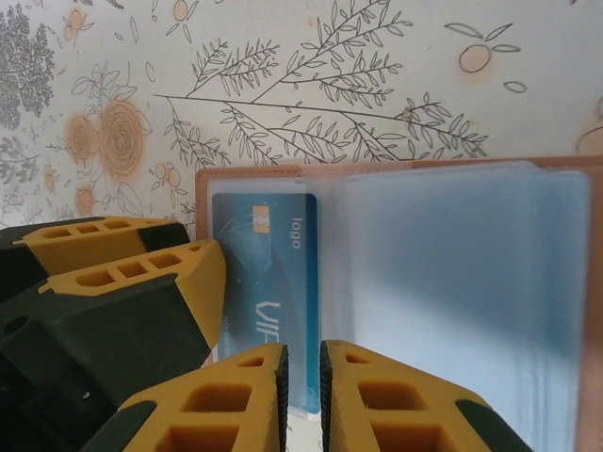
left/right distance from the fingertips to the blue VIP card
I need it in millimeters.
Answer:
15 left
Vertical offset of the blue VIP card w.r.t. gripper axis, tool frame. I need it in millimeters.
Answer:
4 up
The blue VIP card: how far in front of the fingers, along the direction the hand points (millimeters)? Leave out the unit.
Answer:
63
